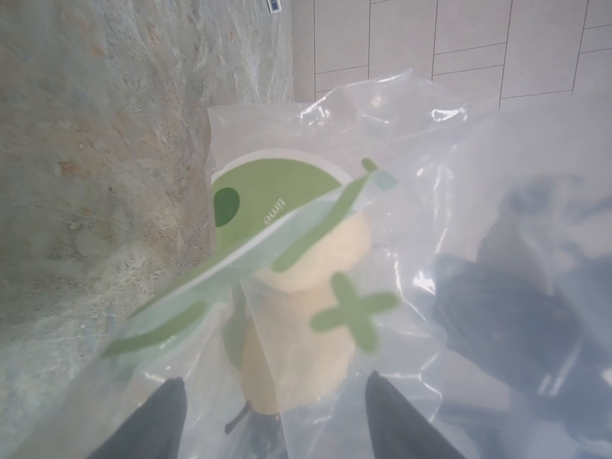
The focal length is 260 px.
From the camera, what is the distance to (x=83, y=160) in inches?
4.27

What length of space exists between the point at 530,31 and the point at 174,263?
0.752 meters

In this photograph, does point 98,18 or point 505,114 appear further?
point 505,114

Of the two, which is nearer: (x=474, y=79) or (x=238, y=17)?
(x=238, y=17)

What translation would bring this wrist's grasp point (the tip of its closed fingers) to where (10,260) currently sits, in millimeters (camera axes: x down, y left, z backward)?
(-43, 97, 12)

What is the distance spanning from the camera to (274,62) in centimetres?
40.8

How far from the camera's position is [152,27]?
0.153 metres

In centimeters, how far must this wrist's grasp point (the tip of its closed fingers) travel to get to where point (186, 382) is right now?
8.6

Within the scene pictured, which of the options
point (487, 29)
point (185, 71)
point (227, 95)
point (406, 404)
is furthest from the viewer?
point (487, 29)

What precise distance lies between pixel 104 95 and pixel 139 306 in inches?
4.22

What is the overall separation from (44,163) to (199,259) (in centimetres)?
11.9

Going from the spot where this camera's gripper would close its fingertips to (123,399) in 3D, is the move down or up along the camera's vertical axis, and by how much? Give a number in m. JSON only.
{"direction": "down", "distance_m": 0.030}

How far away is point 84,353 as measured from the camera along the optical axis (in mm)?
106

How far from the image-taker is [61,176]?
0.099m

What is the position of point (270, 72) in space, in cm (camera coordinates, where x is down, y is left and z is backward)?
(-22.0, 5.6, -38.9)

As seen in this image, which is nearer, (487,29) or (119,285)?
(119,285)

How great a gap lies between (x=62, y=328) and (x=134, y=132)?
0.100 metres

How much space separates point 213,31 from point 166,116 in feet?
0.368

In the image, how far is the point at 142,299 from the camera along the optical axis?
0.465ft

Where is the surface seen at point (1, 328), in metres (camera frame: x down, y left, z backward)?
(0.033, 0.108, -0.078)

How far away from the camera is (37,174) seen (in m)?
0.090

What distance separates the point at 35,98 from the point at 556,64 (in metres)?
0.793

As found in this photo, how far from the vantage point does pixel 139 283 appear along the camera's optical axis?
139 mm

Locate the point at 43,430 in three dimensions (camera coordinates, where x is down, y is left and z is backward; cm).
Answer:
(7.6, 10.6, -8.9)

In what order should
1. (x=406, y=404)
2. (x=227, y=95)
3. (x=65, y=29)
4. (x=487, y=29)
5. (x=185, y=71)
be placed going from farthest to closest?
(x=487, y=29) > (x=227, y=95) > (x=185, y=71) > (x=65, y=29) > (x=406, y=404)

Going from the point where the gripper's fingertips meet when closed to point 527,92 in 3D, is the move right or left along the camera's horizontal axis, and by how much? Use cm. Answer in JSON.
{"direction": "right", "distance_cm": 44.8}

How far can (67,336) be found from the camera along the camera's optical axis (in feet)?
0.327
